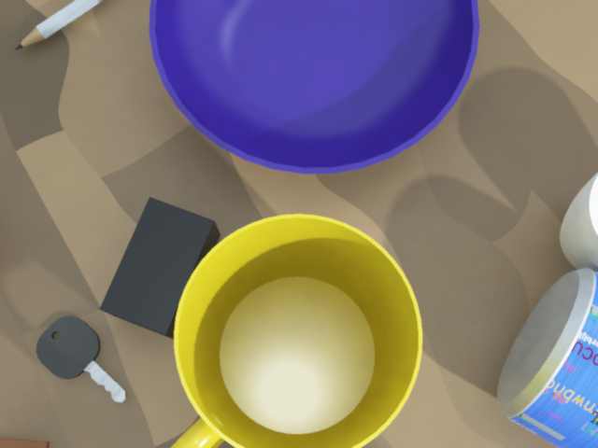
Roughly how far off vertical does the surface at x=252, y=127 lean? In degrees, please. 56
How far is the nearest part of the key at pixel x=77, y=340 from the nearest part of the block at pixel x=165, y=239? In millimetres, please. 12
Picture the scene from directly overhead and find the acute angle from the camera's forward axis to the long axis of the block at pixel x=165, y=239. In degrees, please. 20
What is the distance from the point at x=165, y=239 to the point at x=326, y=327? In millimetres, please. 88
